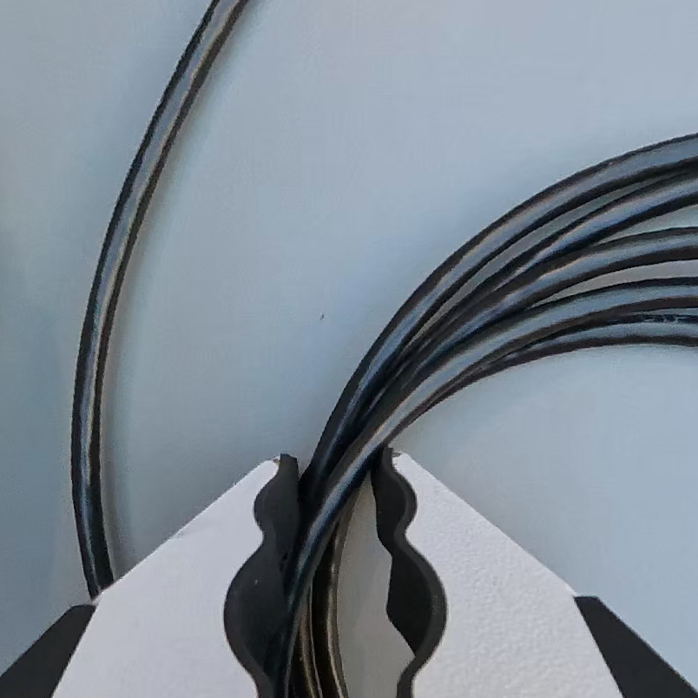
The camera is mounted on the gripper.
Looking at this photo, would you say the surface at column 104, row 23 is nearer to the camera than the surface at column 674, row 214?
A: Yes
B: No
B: No
How far from the surface at column 332, row 500 is the surface at column 104, row 23?
A: 111 mm
B: 196 mm
A: 111 mm
Depth reading at the surface at column 332, row 500?
A: 135 mm
B: 91 mm
A: 135 mm
Distance from the surface at column 261, row 451 to the surface at column 281, row 646?
A: 87 mm
B: 170 mm
C: 333 mm
D: 44 mm
D: 44 mm
Camera distance of the surface at column 261, row 451?
A: 327 mm
B: 159 mm
B: 159 mm
